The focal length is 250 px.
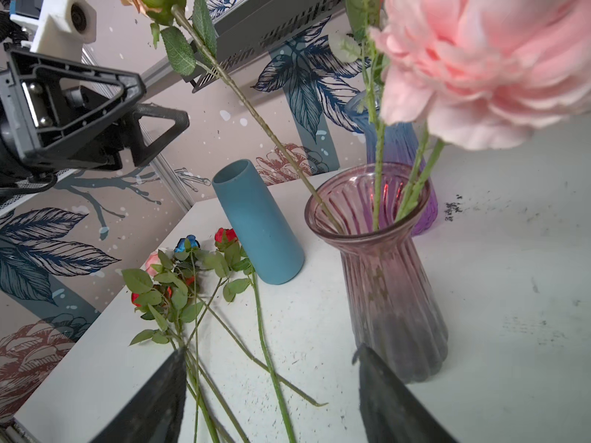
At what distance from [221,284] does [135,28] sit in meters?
0.696

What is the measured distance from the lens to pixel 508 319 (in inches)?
12.05

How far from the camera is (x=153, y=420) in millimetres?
65

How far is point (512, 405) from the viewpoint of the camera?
0.254 metres

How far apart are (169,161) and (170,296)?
1.892 feet

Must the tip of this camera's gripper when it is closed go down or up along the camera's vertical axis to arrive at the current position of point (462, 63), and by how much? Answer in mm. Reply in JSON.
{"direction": "up", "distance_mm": 91}

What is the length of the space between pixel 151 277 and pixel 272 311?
0.322m

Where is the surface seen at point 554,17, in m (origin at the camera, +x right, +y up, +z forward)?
(0.064, 0.048, 0.068)

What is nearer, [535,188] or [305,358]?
[305,358]

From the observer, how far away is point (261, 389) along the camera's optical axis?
34.4cm

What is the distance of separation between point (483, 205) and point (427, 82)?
443 mm

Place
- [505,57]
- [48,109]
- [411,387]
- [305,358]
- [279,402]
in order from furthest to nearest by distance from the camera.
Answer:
[305,358] > [279,402] > [411,387] > [48,109] > [505,57]

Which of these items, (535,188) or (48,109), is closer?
(48,109)

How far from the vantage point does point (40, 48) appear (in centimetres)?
18.0

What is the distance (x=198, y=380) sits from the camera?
15.11 inches

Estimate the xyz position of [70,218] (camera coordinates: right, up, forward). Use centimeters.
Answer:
(-64.5, 0.7, 65.4)

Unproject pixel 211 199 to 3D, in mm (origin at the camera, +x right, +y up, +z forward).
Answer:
(-323, 79, 925)

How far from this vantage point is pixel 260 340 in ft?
1.311

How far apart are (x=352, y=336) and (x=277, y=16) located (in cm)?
48.4

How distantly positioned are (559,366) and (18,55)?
50.5cm

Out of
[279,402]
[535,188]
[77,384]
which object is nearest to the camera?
[279,402]

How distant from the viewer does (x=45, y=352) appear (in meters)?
0.582

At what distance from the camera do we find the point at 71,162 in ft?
0.585

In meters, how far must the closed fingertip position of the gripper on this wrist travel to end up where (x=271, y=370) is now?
0.298

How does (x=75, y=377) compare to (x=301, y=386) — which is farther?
(x=75, y=377)

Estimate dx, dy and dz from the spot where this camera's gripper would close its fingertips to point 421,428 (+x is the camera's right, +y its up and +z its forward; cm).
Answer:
(4.0, 0.3, -3.2)

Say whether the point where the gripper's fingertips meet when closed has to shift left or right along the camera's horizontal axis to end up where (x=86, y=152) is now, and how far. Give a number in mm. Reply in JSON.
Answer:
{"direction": "left", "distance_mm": 167}
